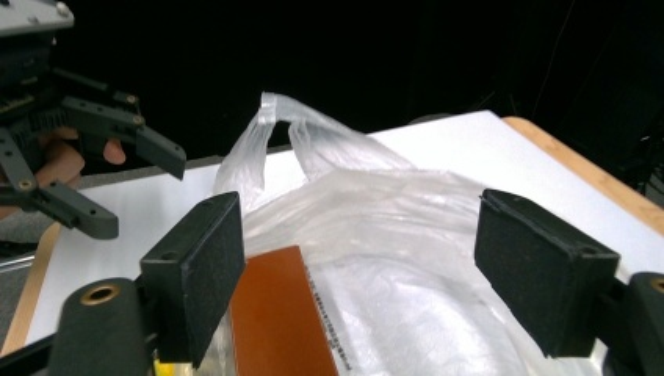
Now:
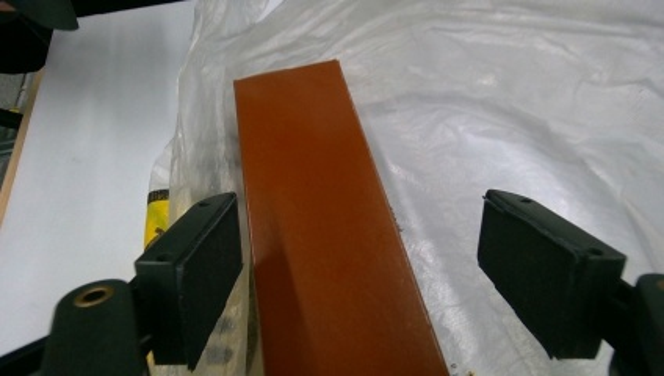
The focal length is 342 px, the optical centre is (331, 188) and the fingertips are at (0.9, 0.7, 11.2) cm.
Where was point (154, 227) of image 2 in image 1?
out of view
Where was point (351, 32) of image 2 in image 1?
[308, 222]
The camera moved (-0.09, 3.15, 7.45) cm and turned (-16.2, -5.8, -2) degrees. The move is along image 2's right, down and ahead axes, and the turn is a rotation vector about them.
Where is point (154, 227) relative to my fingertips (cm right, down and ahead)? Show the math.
In image 1: out of view, so can't triangulate
Depth ≈ 14.8 cm
Right of the camera = (x − centre x) × depth ÷ focal length = (154 − 331) × 14.8 ÷ 342 = -7.7 cm
Down from the camera = (y − centre y) × depth ÷ focal length = (227 − 188) × 14.8 ÷ 342 = 1.7 cm
Offset = (right, down, depth) − fingertips = (-7.7, 1.7, 14.8) − (0.9, 0.7, 11.2) = (-8.6, 1.0, 3.6) cm
Between the fingers? no
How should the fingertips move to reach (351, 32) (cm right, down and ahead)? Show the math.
In image 1: (308, 222)
Lens distortion: small
Without the rotation = (308, 222) rotated by (16.2, 5.8, 2) degrees = (343, 124)
Shift in y = 124 − 32 = 92 px
Pixels from centre = 124 − 188 = -64 px
Depth = (focal length × move down − pixels from centre × move ahead) ÷ shift = (342 × 3.15 − (-64) × 7.45) ÷ 92 = (1077.3 − (-476.8)) ÷ 92 = 1554.1 ÷ 92 = 16.9 cm
Right of the camera = (x − centre x) × depth ÷ focal length = (351 − 331) × 16.9 ÷ 342 = 1.0 cm
Down from the camera = (y − centre y) × depth ÷ focal length = (32 − 188) × 16.9 ÷ 342 = -7.7 cm
Offset = (right, down, depth) − fingertips = (1.0, -7.7, 16.9) − (0.9, 0.7, 11.2) = (0.1, -8.4, 5.7) cm
Between the fingers? no
